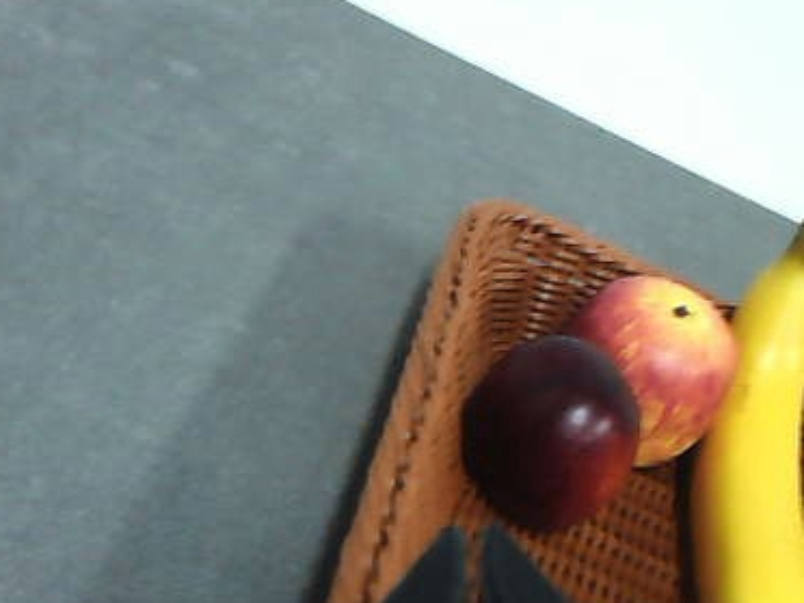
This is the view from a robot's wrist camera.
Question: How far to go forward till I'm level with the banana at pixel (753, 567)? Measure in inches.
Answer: 7.2 in.

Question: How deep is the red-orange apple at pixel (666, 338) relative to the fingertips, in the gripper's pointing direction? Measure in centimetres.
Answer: 24.2 cm.

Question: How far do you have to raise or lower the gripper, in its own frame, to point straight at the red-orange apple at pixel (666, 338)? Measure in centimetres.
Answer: 6.6 cm down.

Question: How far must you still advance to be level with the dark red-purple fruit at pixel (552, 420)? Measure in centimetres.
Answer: 19.0 cm.

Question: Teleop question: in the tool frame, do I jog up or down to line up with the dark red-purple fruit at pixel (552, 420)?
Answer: Down.

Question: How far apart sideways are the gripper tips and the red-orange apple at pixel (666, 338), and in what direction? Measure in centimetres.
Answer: 7.2 cm right.

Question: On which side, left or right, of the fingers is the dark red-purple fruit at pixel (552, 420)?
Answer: Right.

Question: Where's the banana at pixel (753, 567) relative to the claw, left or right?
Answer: Right.

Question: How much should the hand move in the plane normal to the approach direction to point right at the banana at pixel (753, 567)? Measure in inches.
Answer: 3.8 in right, 5.1 in down.

